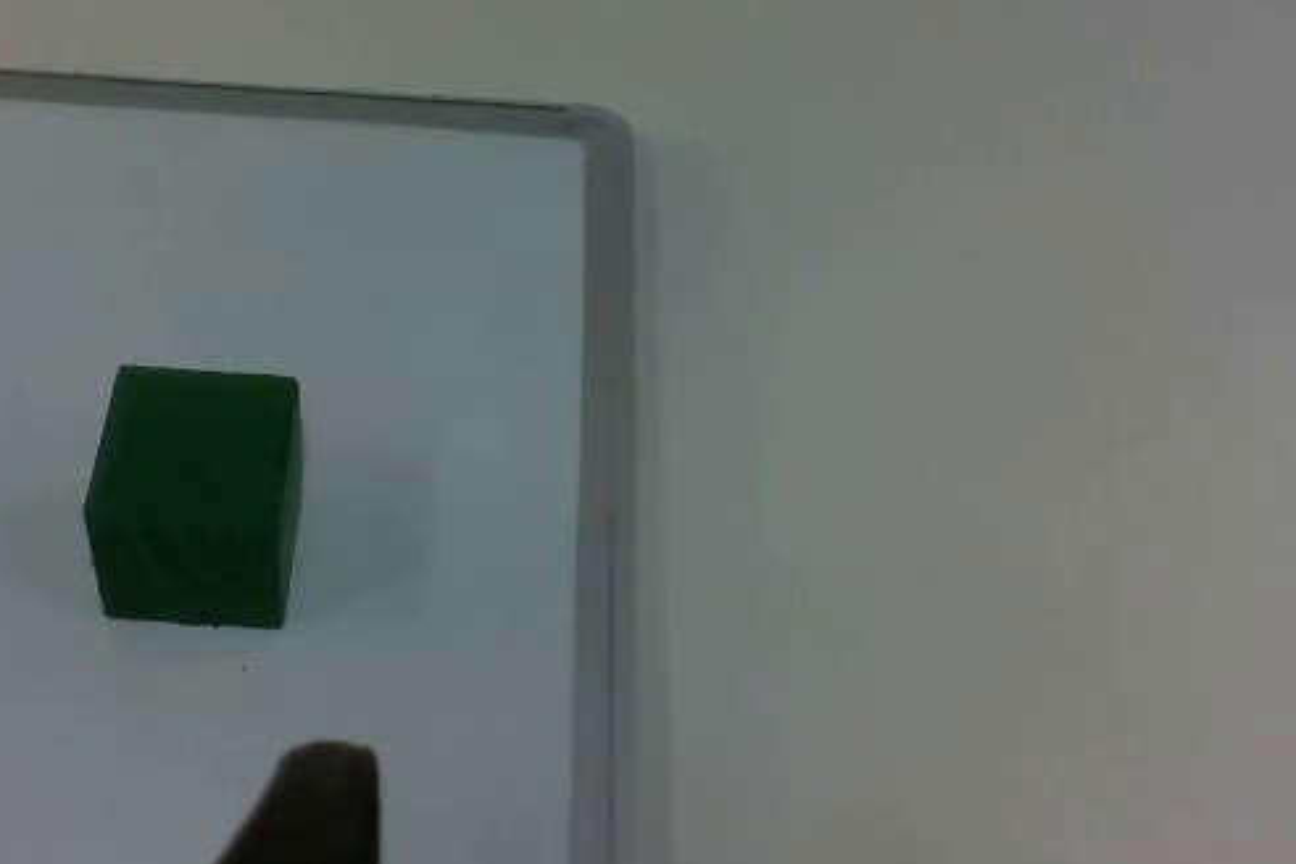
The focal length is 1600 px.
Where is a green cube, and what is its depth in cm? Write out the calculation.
Position in the image: (196, 491)
Endpoints: (184, 622), (202, 370)
Size in the image = sqrt((202 - 184)**2 + (622 - 370)**2) = 253 px
True size ~ 6.8 cm
Depth = focal length * true size / size in the image = 1600 * 6.8 / 253 = 43.0 cm
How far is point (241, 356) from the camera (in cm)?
49.9
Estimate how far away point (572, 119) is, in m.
0.58
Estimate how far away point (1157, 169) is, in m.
0.57
